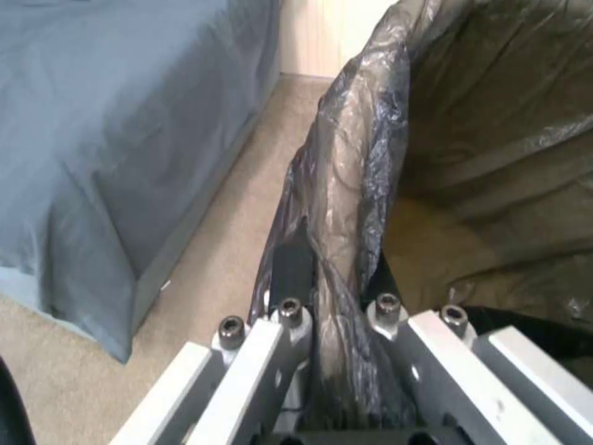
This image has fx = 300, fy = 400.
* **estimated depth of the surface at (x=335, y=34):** 35.3 in
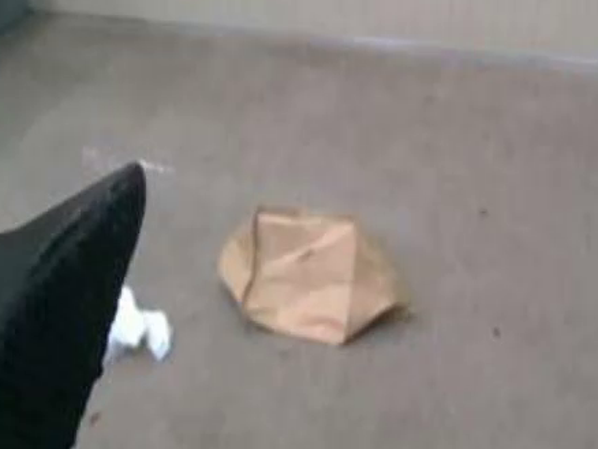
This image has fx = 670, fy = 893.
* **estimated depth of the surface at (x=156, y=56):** 49.4 in
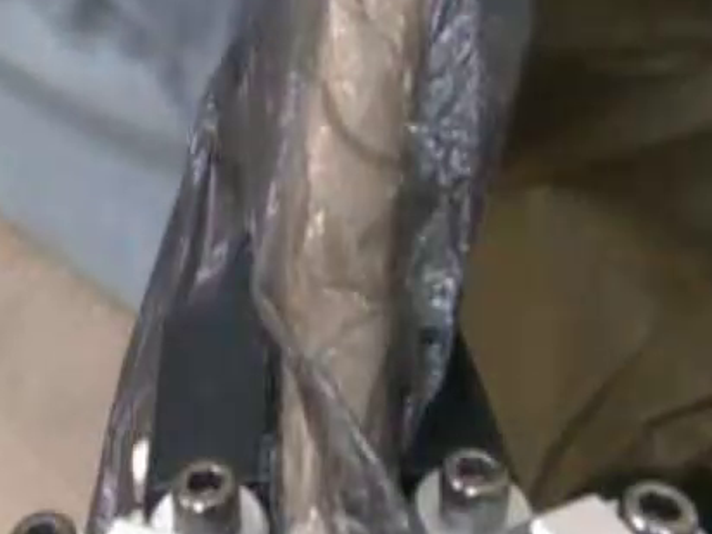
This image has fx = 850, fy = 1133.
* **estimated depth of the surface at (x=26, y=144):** 25.0 in
